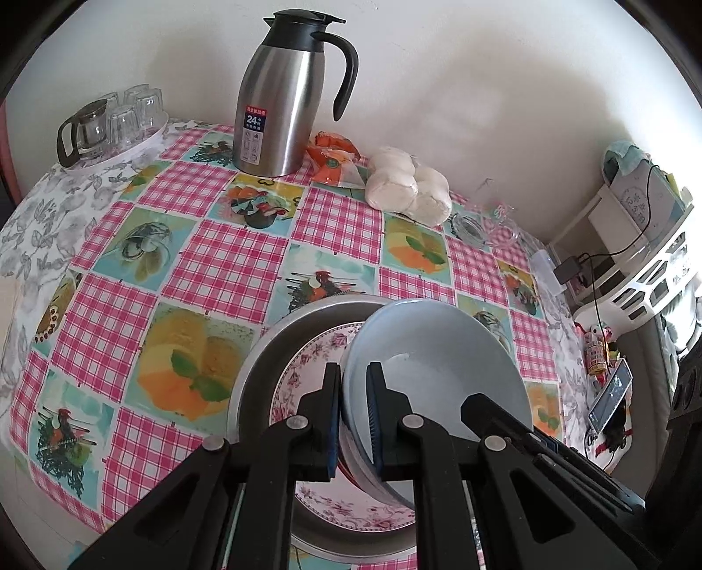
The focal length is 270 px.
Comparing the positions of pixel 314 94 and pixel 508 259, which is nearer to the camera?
pixel 314 94

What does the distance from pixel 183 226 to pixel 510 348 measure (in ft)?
1.65

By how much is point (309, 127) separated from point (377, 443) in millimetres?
435

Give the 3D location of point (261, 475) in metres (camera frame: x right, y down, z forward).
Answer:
(-0.022, 0.043, 0.053)

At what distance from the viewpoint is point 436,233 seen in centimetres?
44.1

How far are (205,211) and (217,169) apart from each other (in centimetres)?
10.9

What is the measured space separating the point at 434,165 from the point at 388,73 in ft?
0.79

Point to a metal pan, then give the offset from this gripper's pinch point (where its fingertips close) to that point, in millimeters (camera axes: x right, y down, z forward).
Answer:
[268,351], offset (-61, 2, 63)

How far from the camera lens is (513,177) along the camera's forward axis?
53.0cm

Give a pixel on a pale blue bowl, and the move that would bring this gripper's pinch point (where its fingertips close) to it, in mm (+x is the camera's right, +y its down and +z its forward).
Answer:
(435, 351), offset (50, -6, 19)

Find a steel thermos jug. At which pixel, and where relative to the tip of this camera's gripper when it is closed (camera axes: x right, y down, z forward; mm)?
(281, 101), offset (-93, -309, 155)

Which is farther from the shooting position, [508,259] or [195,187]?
[508,259]

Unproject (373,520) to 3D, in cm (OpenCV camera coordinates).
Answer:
(1.8, 16.9, 15.7)

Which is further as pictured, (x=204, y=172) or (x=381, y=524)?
(x=204, y=172)

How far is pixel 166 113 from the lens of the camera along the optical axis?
15.15 inches

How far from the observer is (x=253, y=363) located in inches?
7.24

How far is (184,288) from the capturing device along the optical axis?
0.839 ft

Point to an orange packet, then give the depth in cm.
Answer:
(334, 162), 38.4 cm

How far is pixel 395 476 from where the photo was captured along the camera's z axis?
63mm

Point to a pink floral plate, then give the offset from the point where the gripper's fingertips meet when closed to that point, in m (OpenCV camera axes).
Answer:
[307, 373], offset (-0.034, 0.024, 0.082)

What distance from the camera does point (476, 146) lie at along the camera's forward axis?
1.600 ft

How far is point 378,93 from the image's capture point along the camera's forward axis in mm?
419
